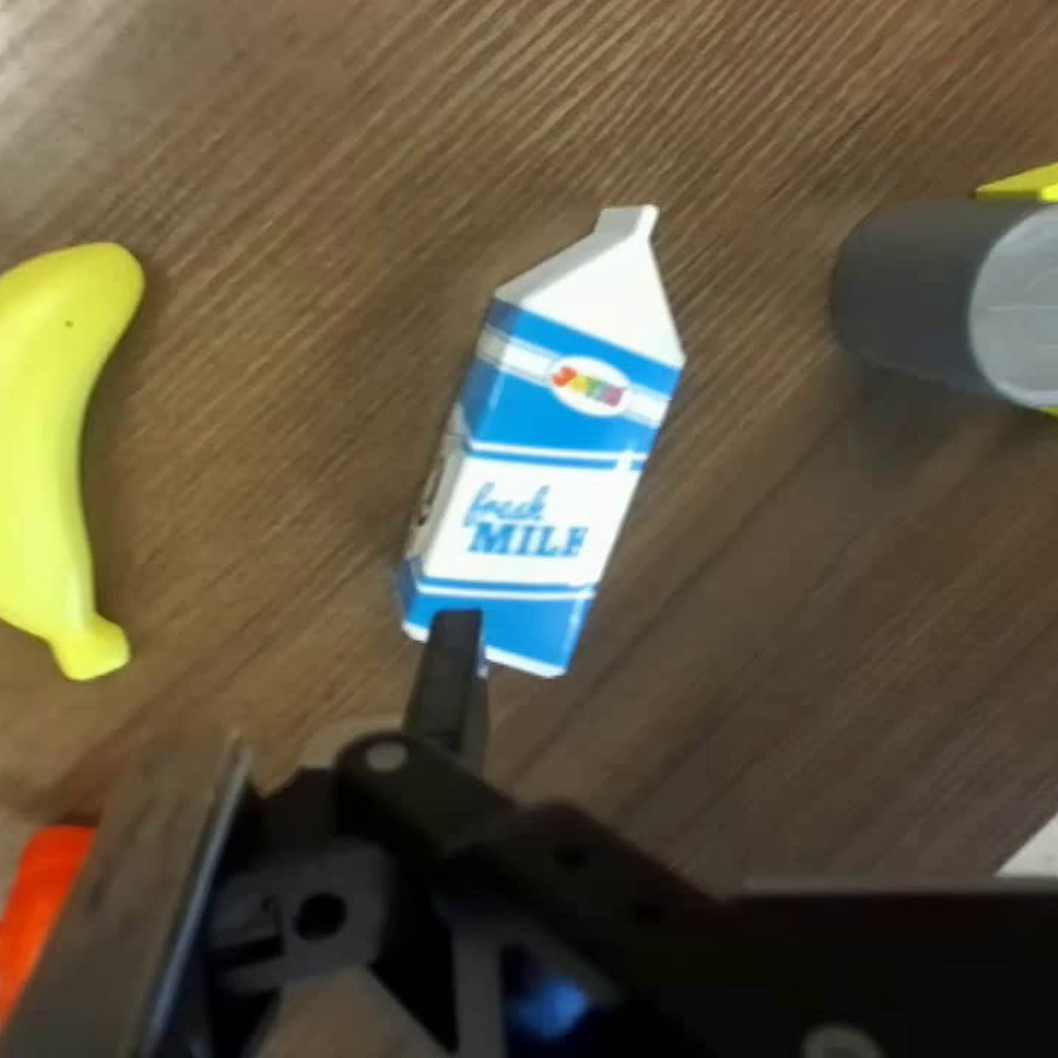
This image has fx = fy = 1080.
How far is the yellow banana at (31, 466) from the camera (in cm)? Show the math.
Actual size ≈ 8.1 cm
Opposite edges: (25, 632), (39, 256)
Size in pixels = √((39 - 25)² + (632 - 256)²) = 376 px
Distance = focal length · actual size / size in pixels = 1080 · 8.1 / 376 = 23.3 cm
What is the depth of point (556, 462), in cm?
23.2
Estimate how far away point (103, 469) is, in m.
0.256
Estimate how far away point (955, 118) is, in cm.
28.2
